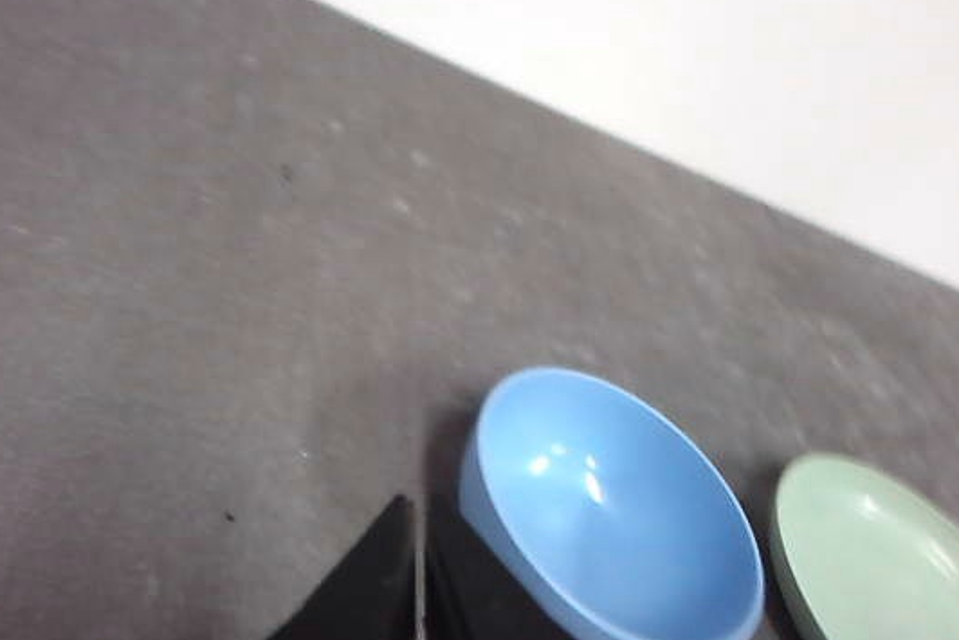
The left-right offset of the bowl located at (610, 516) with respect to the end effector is three inches right.
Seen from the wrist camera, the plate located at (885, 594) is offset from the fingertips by ten inches right.
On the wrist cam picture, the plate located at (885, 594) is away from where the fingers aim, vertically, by nine inches down.
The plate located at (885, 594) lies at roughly eighteen inches from the camera.
